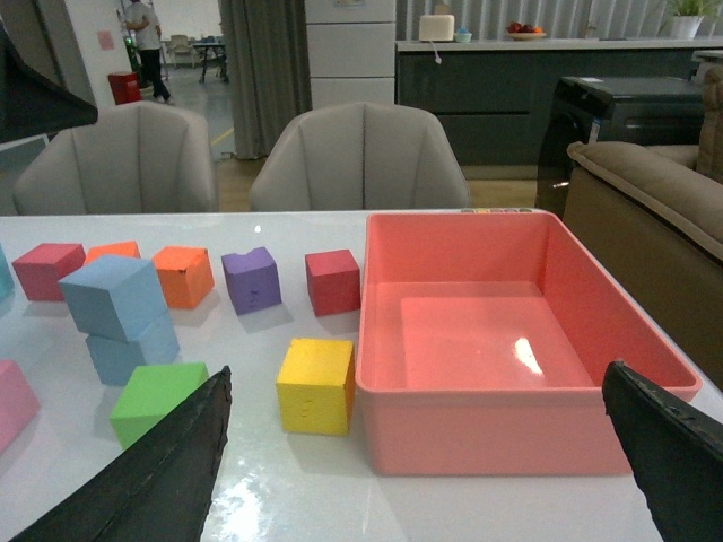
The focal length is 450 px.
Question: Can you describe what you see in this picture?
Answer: I see a white table with colourful blocks and an empty pink bin on it, dark gripper fingers at the edges, and chairs, a sofa and a kitchen-like counter behind.

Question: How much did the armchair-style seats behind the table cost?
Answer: I can't tell what the seats cost from a photo.

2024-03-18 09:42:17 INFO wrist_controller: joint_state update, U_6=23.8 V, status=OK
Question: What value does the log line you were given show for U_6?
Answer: 23.8 V

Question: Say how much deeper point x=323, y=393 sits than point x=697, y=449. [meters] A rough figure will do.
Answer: 0.31

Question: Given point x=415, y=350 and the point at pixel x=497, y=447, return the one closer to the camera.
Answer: point at pixel x=497, y=447

